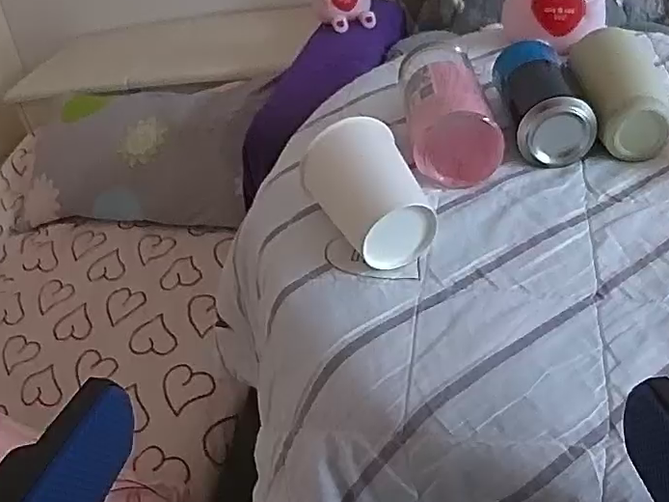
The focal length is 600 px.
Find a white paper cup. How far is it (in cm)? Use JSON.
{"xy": [358, 175], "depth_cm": 37.6}
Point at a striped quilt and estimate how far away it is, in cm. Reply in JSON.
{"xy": [443, 462], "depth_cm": 29.3}
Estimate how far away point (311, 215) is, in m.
0.437
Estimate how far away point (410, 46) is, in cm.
107.4
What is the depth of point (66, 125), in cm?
127.7
